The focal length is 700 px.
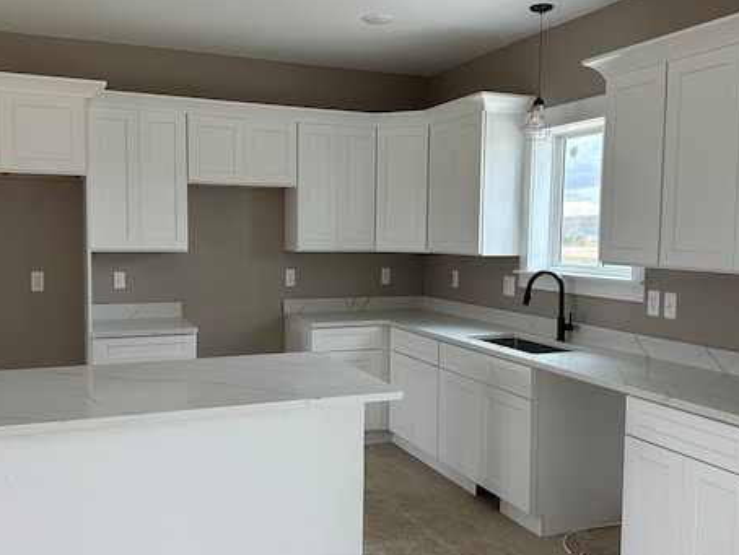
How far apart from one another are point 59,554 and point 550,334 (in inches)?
108

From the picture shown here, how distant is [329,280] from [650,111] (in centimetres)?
277

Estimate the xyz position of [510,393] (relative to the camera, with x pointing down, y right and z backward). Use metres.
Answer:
(0.57, 0.69, -3.45)

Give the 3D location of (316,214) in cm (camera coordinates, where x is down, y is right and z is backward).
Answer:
(-44, -36, -480)

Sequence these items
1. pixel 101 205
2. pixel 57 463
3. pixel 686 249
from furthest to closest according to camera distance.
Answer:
pixel 101 205 > pixel 686 249 > pixel 57 463

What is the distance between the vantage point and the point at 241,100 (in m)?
4.87

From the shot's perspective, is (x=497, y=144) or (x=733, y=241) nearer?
(x=733, y=241)

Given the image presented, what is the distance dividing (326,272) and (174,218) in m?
1.27

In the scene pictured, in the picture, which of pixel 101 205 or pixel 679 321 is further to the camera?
pixel 101 205

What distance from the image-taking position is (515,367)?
3415mm

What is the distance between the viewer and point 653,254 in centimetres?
301

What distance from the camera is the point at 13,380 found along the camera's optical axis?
8.87 ft

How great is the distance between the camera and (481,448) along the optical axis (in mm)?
3710

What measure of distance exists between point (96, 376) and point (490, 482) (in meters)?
2.04

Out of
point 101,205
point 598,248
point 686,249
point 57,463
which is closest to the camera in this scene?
point 57,463

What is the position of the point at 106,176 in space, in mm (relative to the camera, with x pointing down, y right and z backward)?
(-608, -1582, -4172)

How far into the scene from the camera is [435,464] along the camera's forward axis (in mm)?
4301

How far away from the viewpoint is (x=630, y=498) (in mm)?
2783

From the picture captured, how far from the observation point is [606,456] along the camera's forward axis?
11.5ft

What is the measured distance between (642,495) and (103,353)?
2959mm

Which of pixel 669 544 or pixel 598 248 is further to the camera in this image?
pixel 598 248

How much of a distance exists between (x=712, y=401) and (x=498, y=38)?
2.68 meters

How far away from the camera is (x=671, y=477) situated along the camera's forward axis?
2591 mm
